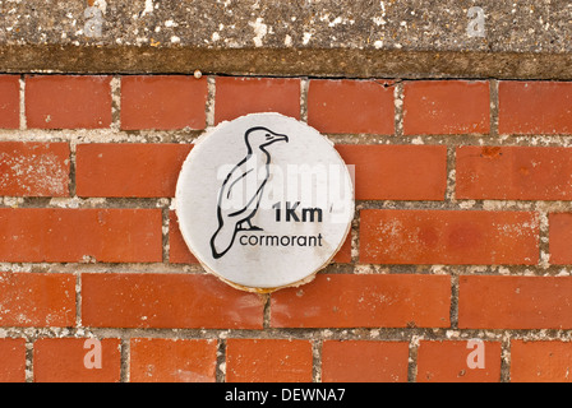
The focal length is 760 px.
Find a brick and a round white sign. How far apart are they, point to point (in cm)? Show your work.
Brick: pixel (166, 302), depth ≈ 90.6 cm
Round white sign: pixel (264, 202), depth ≈ 87.4 cm
Offset across the image ≈ 16.9 cm
Depth offset = 90.6 - 87.4 = 3.2 cm
Total distance = √(offset across the image² + depth offset²) = √(16.9² + 3.2²) = 17.2 cm
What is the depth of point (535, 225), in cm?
90.5
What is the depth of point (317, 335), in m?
0.914
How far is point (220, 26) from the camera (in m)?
0.872
